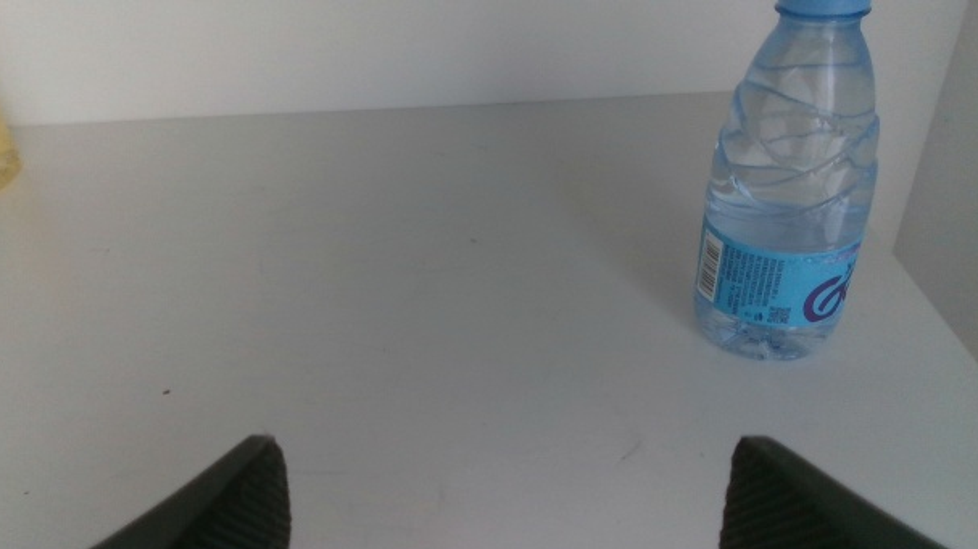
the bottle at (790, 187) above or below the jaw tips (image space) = above
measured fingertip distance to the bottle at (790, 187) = 22 centimetres
